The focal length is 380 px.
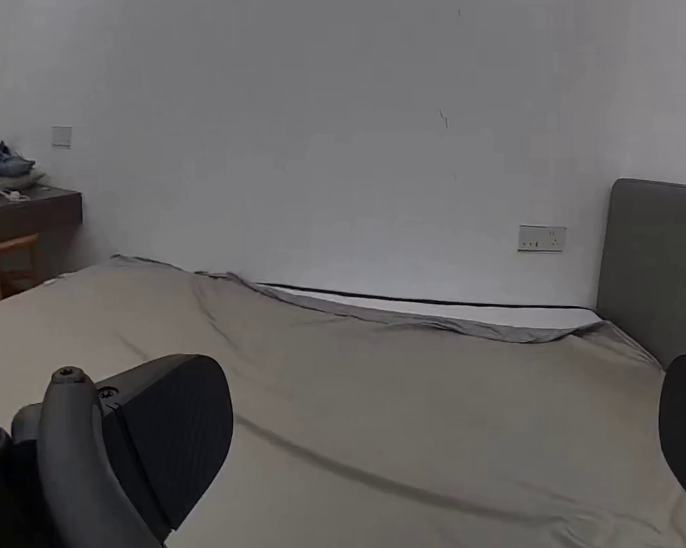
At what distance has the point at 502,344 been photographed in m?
1.041

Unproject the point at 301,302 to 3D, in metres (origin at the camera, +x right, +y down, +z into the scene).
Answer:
(-0.142, 0.099, 1.333)

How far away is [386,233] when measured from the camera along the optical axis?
1.346 meters

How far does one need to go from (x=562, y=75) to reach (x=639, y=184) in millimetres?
476

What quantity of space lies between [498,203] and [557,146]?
29.8 cm

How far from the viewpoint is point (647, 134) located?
889 mm

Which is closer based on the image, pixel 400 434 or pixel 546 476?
pixel 546 476

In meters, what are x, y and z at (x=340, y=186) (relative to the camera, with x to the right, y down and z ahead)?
(-0.014, -0.302, 1.326)

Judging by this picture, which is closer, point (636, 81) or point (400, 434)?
point (400, 434)

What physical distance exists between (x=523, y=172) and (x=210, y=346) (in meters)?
1.120

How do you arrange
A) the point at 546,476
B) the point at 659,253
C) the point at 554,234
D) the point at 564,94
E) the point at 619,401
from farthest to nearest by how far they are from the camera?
the point at 554,234 > the point at 564,94 > the point at 659,253 > the point at 619,401 > the point at 546,476

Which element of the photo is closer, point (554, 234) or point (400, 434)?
point (400, 434)

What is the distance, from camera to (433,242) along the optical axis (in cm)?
132.3

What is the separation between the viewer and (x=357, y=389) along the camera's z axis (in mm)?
867

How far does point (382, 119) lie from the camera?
1.222 meters

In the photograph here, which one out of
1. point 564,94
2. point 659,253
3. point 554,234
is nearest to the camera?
point 659,253

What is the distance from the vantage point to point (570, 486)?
1.720 ft

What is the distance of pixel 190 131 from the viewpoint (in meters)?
1.386

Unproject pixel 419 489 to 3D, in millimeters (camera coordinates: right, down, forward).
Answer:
(101, 361, 576)

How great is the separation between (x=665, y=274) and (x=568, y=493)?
67.1 centimetres

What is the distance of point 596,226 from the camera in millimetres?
1181

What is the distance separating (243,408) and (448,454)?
40.5 cm

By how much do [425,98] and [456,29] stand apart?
0.271 meters
